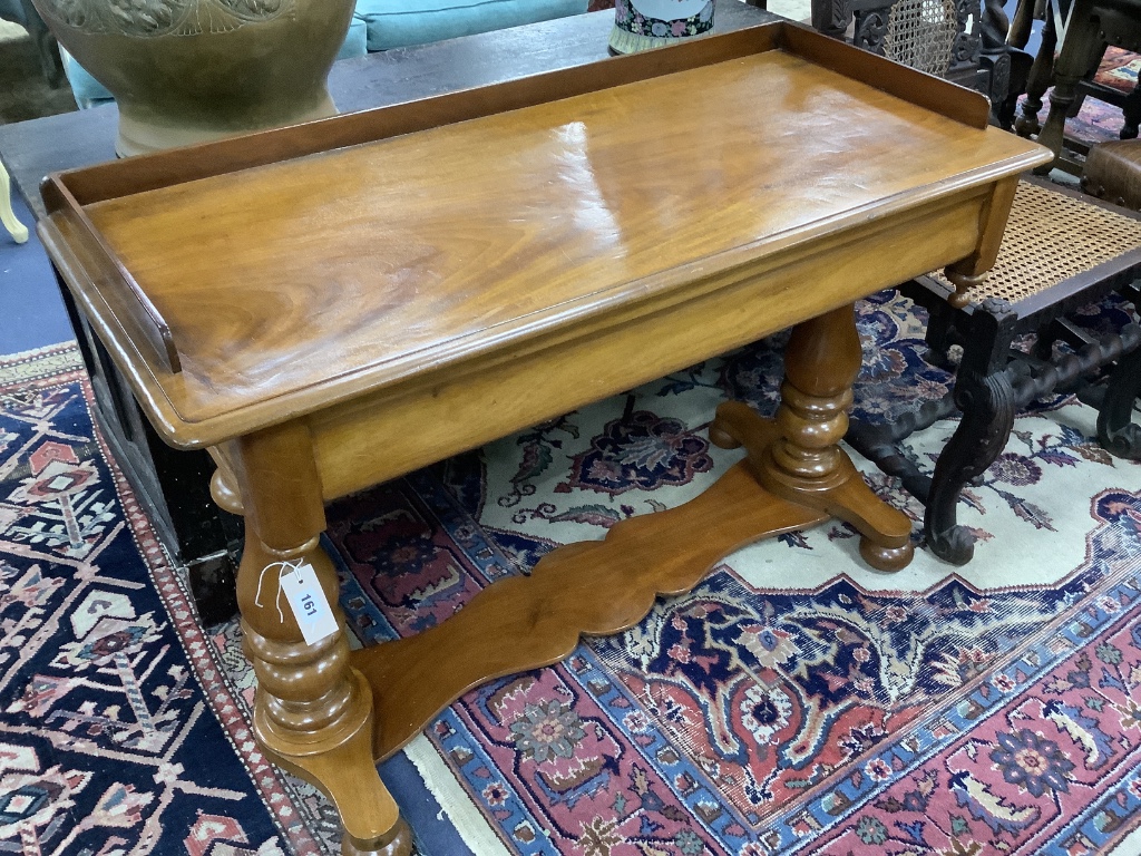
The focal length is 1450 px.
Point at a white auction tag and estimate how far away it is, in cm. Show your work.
Position in the image: (308, 603)
Edges: (294, 567), (322, 638)
Size in the image = √((322 − 294)² + (638 − 567)²) = 76 px
True size ≈ 9.6 cm
Depth = focal length × true size / size in the image = 1450 × 9.6 / 76 = 183.2 cm
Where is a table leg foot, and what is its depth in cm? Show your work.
Position in the image: (819, 437)
Edges: (790, 339), (881, 570)
Size in the image = √((881 − 790)² + (570 − 339)²) = 248 px
True size ≈ 40.6 cm
Depth = focal length × true size / size in the image = 1450 × 40.6 / 248 = 237.4 cm
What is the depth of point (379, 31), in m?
3.294
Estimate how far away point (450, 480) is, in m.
2.563
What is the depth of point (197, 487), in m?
2.185
